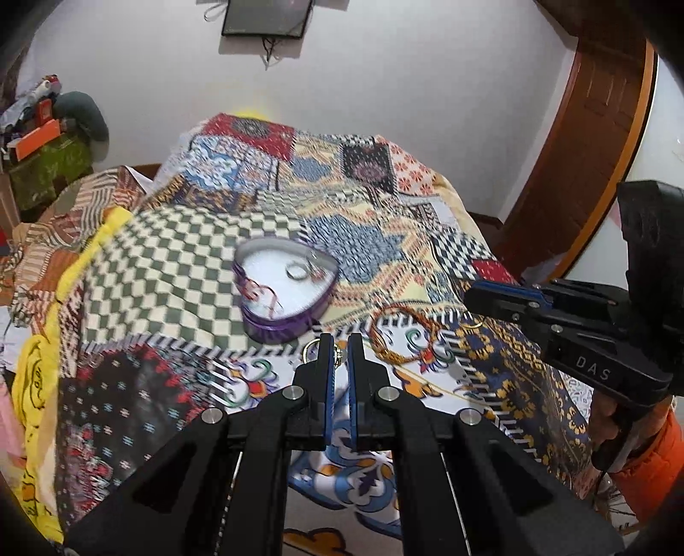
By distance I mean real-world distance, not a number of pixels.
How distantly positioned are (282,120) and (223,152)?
36.45 inches

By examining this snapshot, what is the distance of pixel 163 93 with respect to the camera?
0.868m

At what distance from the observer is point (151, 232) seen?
8.96 inches

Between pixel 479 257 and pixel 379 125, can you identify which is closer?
pixel 479 257

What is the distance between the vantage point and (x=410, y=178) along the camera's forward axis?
67.1cm

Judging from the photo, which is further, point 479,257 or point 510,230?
point 510,230

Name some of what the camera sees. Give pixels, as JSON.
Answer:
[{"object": "quilted orange sleeve", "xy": [650, 466]}]

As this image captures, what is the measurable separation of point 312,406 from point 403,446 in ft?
0.104

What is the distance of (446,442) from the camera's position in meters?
0.063

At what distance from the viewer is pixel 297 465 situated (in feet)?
0.383

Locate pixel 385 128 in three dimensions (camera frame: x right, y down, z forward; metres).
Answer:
(0.248, -0.853, 1.347)

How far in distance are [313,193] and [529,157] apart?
209.4 centimetres

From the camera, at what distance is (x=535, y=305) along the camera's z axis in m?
0.121

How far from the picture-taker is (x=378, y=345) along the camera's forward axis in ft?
0.634

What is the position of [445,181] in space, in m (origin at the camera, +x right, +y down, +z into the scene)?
(0.310, -0.284, 0.716)

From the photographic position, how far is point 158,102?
2.930 ft

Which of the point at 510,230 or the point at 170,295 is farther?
the point at 510,230

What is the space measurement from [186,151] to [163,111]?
101.8 cm
